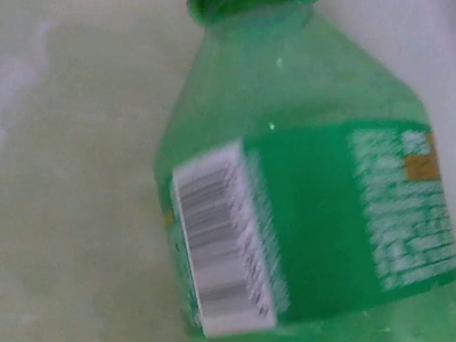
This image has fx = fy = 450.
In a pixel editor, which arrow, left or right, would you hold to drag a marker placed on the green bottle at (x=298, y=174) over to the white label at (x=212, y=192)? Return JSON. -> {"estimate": "left"}
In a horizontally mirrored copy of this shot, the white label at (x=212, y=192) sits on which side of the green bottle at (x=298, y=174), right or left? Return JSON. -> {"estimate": "right"}
